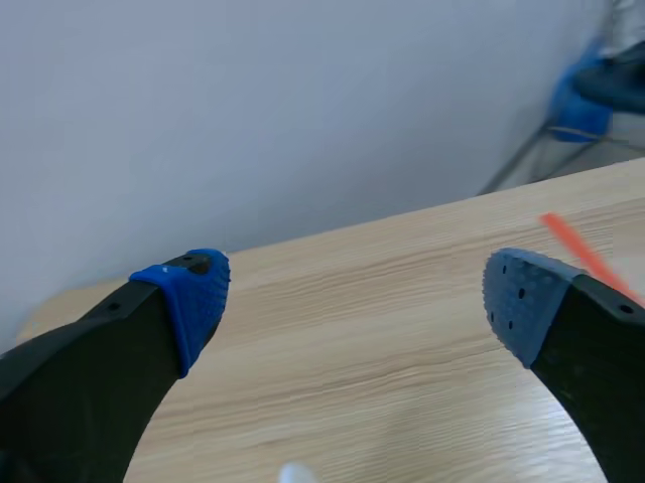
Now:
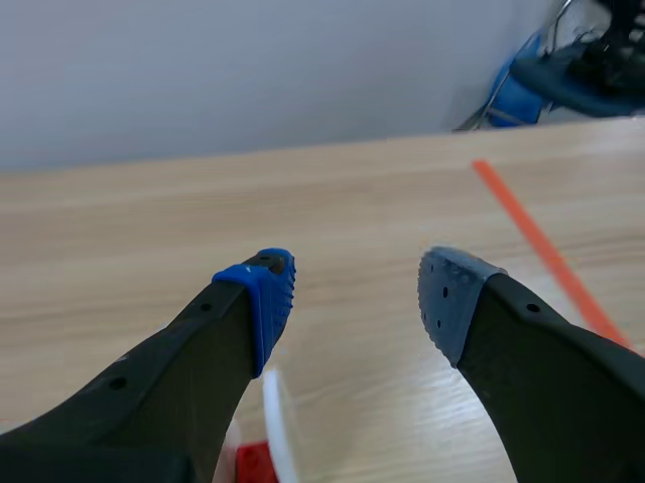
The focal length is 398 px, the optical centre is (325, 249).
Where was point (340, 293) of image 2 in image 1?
[424, 373]
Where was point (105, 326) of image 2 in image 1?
[215, 420]
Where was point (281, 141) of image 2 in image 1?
[344, 197]
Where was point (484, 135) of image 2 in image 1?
[550, 182]
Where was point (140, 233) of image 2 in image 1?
[235, 325]
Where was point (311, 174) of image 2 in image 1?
[381, 248]
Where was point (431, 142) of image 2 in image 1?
[496, 199]
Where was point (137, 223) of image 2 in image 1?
[231, 315]
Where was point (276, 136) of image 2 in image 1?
[339, 194]
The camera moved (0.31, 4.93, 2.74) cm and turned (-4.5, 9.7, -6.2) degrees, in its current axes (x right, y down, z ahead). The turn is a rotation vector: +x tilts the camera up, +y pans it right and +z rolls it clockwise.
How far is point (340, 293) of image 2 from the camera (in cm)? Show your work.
In image 1: (424, 373)
Lens distortion: small
Corrected for the turn = (424, 373) rotated by (4.5, -9.7, 6.2) degrees = (342, 343)
Parallax in y = 343 - 293 = 50 px
Pixels from centre = 343 - 249 = 94 px
Depth = (focal length * move down - pixels from centre * move ahead) / parallax = (398 * 4.93 - 94 * 2.74) / 50 = (1962.14 - 257.56) / 50 = 1704.58 / 50 = 34.1 cm
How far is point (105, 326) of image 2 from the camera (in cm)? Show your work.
In image 1: (215, 420)
Lens distortion: small
Corrected for the turn = (215, 420) rotated by (4.5, -9.7, 6.2) degrees = (125, 377)
Parallax in y = 377 - 326 = 51 px
Pixels from centre = 377 - 249 = 128 px
Depth = (focal length * move down - pixels from centre * move ahead) / parallax = (398 * 4.93 - 128 * 2.74) / 51 = (1962.14 - 350.72) / 51 = 1611.42 / 51 = 31.6 cm
